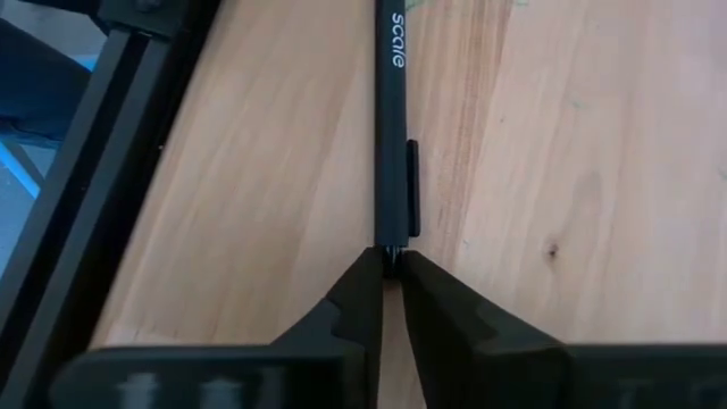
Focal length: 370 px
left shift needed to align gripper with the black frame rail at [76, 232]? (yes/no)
yes

